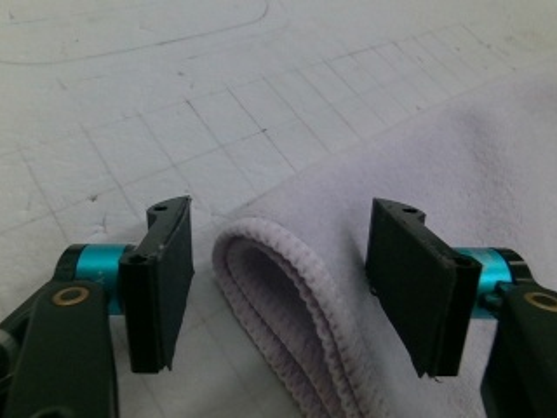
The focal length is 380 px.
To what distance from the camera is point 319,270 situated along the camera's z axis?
80 millimetres

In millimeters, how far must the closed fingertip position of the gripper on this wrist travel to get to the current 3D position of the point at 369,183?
46

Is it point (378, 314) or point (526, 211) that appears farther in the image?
point (526, 211)

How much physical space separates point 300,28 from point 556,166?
150 mm

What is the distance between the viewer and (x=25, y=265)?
0.297 ft

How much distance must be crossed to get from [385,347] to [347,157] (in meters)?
0.07

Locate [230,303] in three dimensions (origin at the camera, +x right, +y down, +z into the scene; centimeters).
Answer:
(-1.3, 2.6, 10.1)

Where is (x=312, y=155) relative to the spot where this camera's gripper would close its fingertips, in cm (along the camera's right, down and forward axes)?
(1.4, -2.8, 3.4)

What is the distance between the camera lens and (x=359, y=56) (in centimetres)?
19.9

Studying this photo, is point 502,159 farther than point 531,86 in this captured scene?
No

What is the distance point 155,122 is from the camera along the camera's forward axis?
13.0 cm

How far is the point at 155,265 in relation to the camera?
6.4 cm

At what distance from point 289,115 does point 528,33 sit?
0.25 meters

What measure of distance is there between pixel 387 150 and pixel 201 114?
0.08 m

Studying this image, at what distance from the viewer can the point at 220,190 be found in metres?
0.12

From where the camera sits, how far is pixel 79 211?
0.10 meters

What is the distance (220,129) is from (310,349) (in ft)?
0.28

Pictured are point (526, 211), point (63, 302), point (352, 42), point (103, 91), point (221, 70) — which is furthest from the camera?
point (352, 42)

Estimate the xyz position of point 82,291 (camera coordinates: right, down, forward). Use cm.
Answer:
(-3.4, 1.4, 6.3)

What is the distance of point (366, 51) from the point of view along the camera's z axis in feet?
0.67

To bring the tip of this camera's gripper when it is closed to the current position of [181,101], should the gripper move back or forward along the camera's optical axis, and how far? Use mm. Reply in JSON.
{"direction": "forward", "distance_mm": 25}

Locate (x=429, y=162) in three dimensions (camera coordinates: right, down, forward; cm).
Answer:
(6.4, -2.0, 16.9)

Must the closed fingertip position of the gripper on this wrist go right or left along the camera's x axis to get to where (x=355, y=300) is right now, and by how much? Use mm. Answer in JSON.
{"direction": "right", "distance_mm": 21}

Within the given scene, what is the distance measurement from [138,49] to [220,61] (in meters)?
0.03

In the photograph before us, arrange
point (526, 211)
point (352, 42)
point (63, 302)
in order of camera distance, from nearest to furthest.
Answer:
1. point (63, 302)
2. point (526, 211)
3. point (352, 42)

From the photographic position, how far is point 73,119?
0.387 feet

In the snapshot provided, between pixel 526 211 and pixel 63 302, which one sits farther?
pixel 526 211
